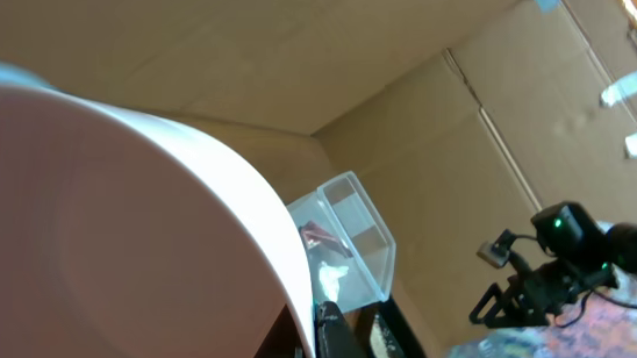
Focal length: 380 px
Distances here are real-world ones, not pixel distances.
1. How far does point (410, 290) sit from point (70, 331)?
118cm
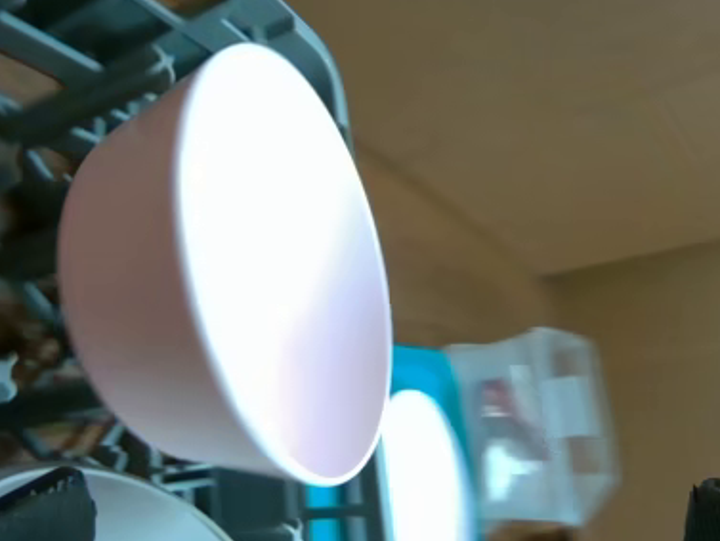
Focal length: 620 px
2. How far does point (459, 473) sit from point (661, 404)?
77cm
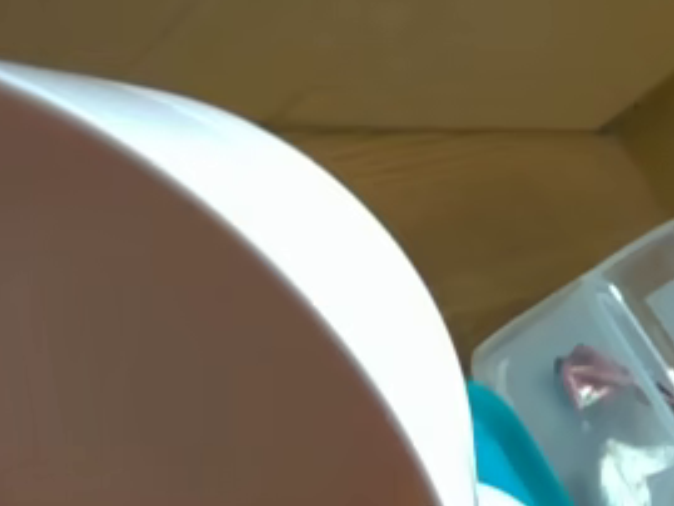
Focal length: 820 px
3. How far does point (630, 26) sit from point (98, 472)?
68cm
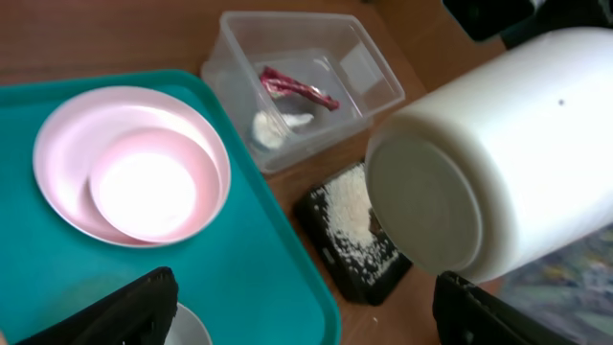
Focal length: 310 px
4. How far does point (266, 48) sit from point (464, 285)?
49cm
